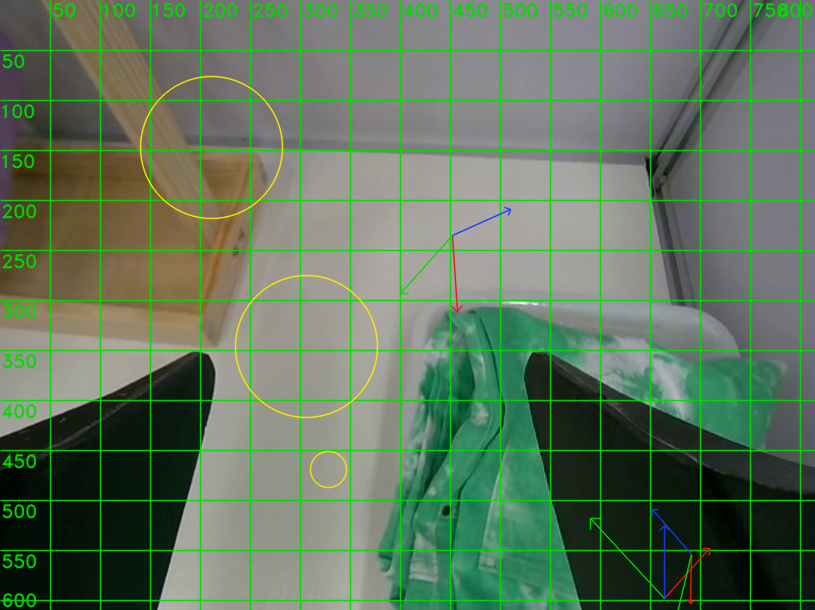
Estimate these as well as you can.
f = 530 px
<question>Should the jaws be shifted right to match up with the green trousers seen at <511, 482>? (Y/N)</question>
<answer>Y</answer>
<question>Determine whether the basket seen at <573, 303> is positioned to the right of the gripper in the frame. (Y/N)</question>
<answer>Y</answer>
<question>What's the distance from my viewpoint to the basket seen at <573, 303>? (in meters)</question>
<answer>0.459 meters</answer>
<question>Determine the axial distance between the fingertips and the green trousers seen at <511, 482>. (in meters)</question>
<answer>0.055 meters</answer>
